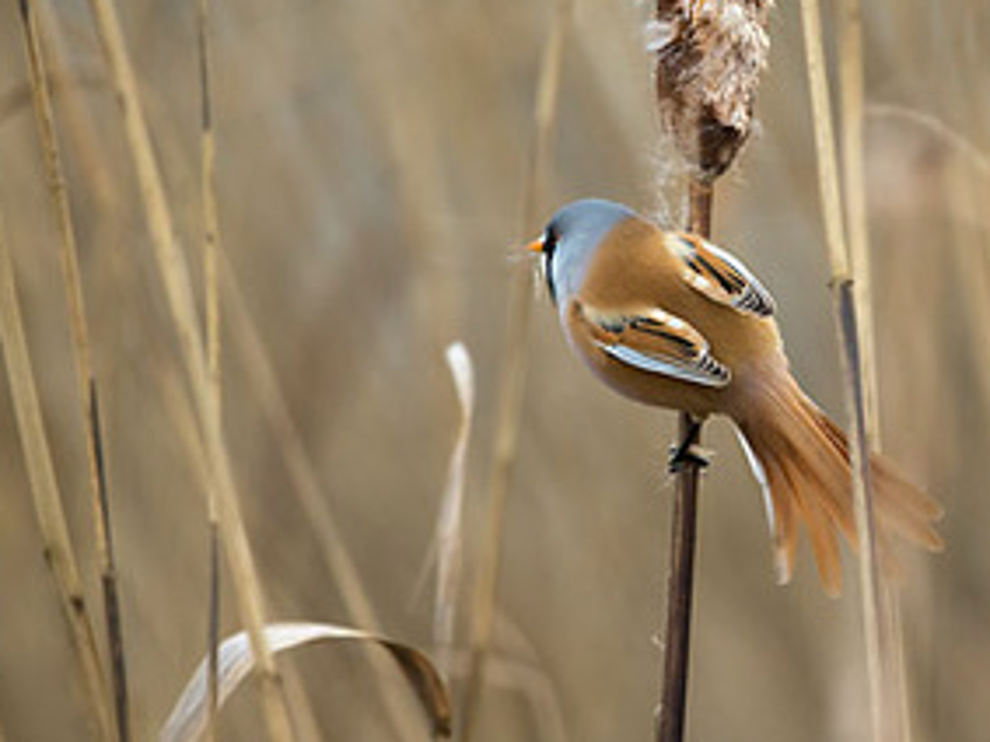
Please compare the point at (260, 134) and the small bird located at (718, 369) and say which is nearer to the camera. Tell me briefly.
That would be the small bird located at (718, 369).
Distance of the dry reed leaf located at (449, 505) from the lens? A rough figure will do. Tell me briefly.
74 cm from the camera.
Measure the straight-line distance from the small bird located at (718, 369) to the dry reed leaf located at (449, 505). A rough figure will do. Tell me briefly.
Just about 9 cm.
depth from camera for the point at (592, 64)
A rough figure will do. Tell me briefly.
82 cm.
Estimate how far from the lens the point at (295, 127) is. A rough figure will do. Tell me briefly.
Estimated at 83 cm.
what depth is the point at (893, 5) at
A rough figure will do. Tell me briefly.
Somewhere near 81 cm.
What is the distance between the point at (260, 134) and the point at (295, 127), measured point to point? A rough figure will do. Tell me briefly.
I get 1 cm.
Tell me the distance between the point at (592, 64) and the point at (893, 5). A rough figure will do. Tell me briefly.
Approximately 10 cm.
